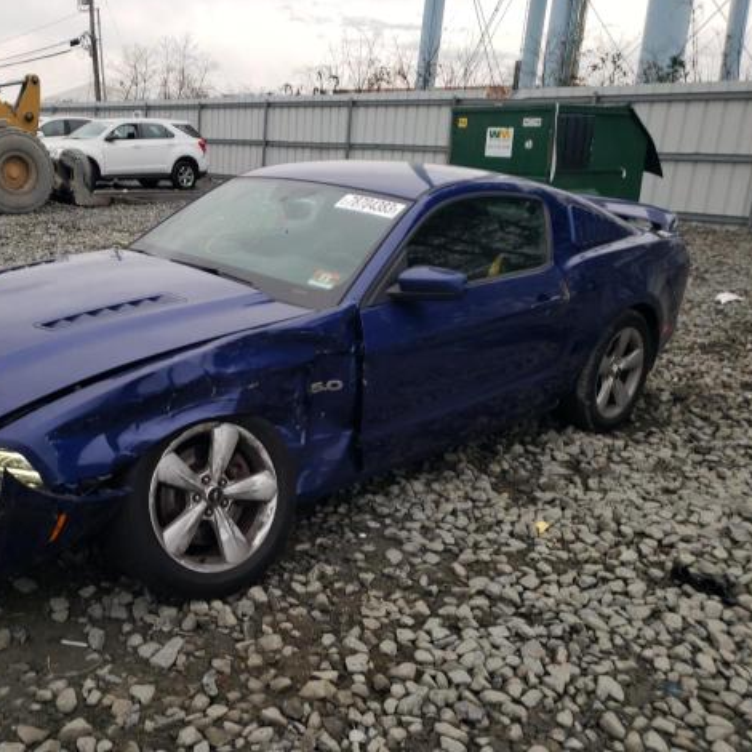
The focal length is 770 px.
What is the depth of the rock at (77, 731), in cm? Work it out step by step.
Edges: (58, 738), (89, 724)
Real size ≈ 9.4 cm
Size in the image = √((89 - 58)² + (738 - 724)²) = 34 px
Depth = focal length × real size / size in the image = 770 × 9.4 / 34 = 212.9 cm
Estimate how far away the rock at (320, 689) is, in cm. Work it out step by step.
Edges: (300, 690), (336, 690)
Real size ≈ 10.9 cm
Size in the image = 336 - 300 = 36 px
Depth = focal length × real size / size in the image = 770 × 10.9 / 36 = 233.1 cm
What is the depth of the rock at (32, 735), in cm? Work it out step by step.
Edges: (15, 729), (46, 739)
Real size ≈ 8.8 cm
Size in the image = √((46 - 15)² + (739 - 729)²) = 33 px
Depth = focal length × real size / size in the image = 770 × 8.8 / 33 = 205.3 cm
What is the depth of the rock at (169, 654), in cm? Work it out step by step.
Edges: (154, 666), (183, 639)
Real size ≈ 12.5 cm
Size in the image = √((183 - 154)² + (666 - 639)²) = 40 px
Depth = focal length × real size / size in the image = 770 × 12.5 / 40 = 240.6 cm
